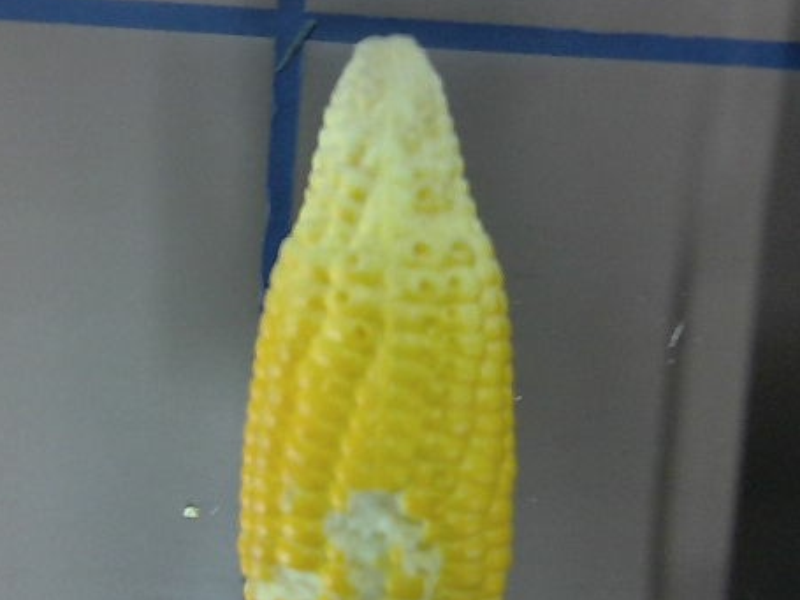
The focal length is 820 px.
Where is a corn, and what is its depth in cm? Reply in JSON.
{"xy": [378, 475], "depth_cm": 11.7}
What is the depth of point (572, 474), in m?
0.34
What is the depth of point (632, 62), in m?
0.32
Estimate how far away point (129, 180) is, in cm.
32.0
